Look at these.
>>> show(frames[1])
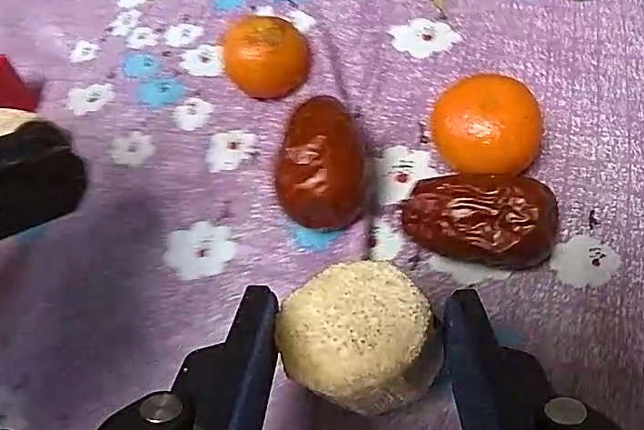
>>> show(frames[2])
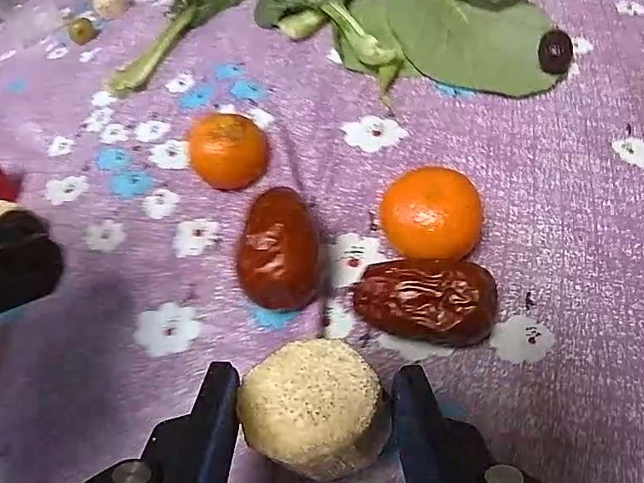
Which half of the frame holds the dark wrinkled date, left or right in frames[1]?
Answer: right
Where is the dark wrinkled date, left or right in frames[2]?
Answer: right
